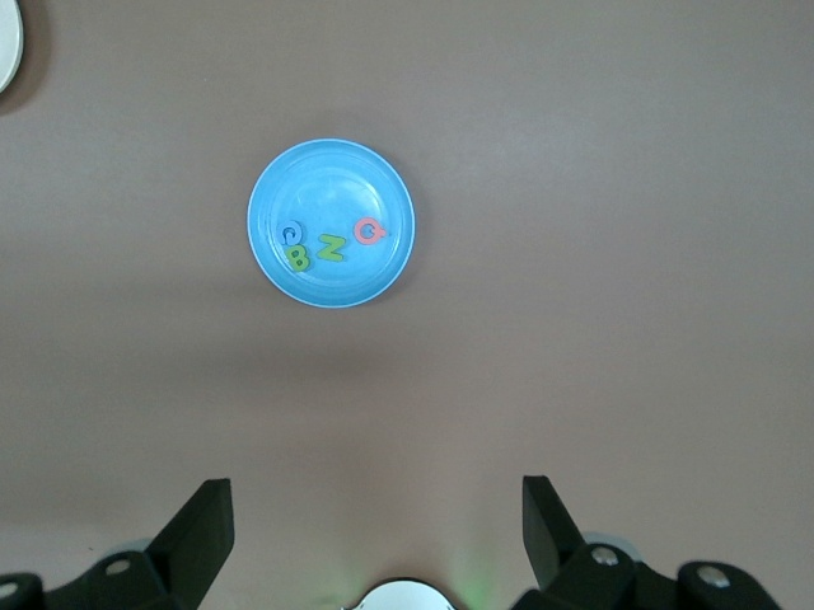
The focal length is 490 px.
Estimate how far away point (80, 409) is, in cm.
66.4
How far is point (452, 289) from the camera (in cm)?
61.6
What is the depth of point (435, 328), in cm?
62.7
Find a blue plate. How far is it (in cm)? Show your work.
Position in the image: (332, 219)
Opposite edges: (331, 140), (331, 306)
Size in pixels = 306 − 140 = 166 px
True size ≈ 19.5 cm
Distance = focal length × true size ÷ size in pixels = 490 × 19.5 ÷ 166 = 57.6 cm
